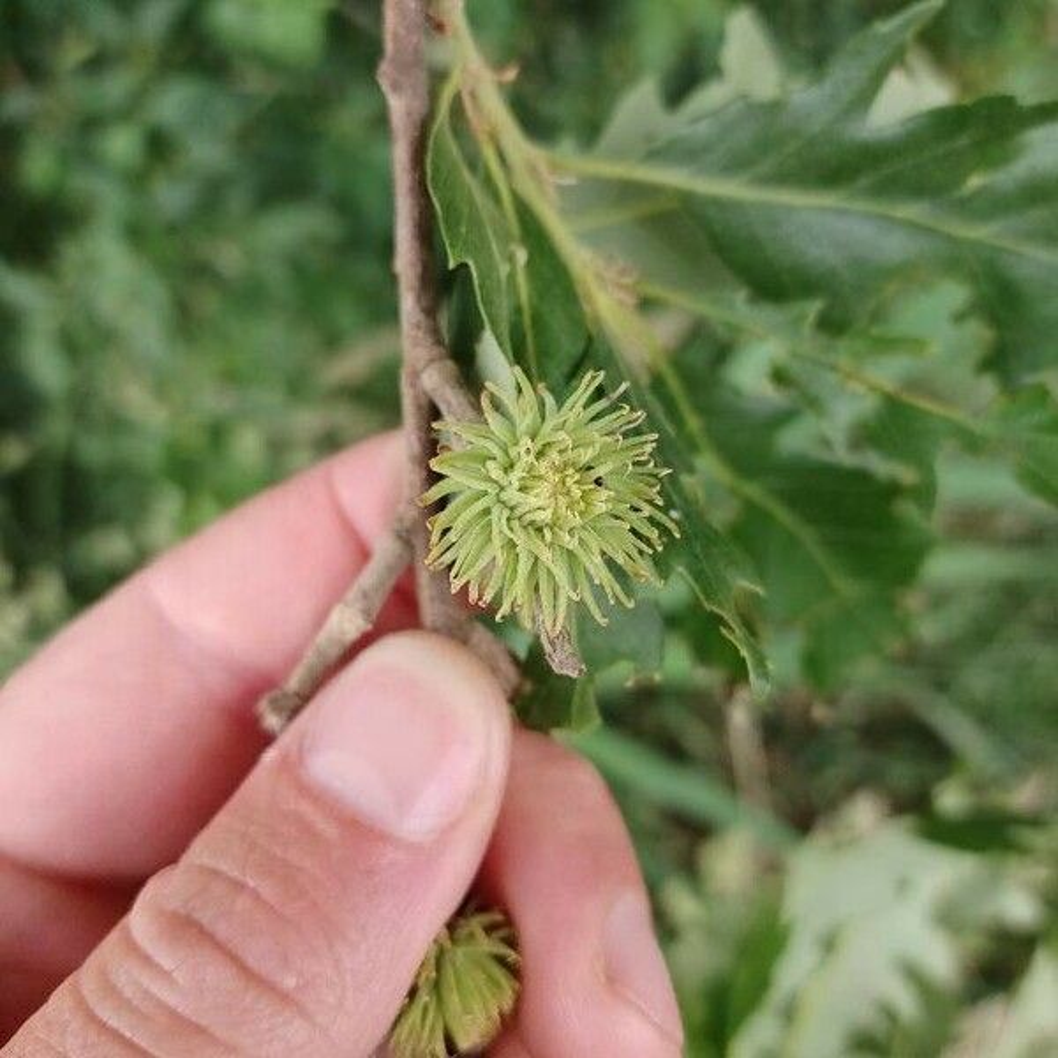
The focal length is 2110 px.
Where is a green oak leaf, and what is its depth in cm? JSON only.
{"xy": [505, 258], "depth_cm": 19.5}
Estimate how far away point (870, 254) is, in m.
0.214
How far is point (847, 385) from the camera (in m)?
0.214
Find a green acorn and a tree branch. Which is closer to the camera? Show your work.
Green acorn: pixel (547, 503), depth ≈ 17.9 cm
Tree branch: pixel (342, 625), depth ≈ 20.3 cm
Depths: 17.9 < 20.3
Answer: green acorn
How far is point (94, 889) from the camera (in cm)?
26.2
